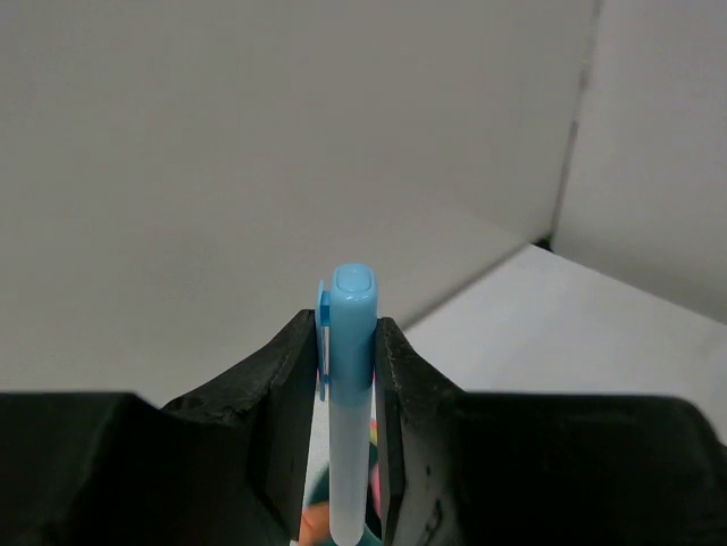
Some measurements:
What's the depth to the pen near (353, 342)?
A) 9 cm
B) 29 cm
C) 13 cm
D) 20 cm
C
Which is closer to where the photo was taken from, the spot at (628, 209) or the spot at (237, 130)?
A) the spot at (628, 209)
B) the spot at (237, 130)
B
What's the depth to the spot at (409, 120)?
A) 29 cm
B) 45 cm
B
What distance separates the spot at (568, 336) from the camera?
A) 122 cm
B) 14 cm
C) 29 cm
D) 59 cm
D
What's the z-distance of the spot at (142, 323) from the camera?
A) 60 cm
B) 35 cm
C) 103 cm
B
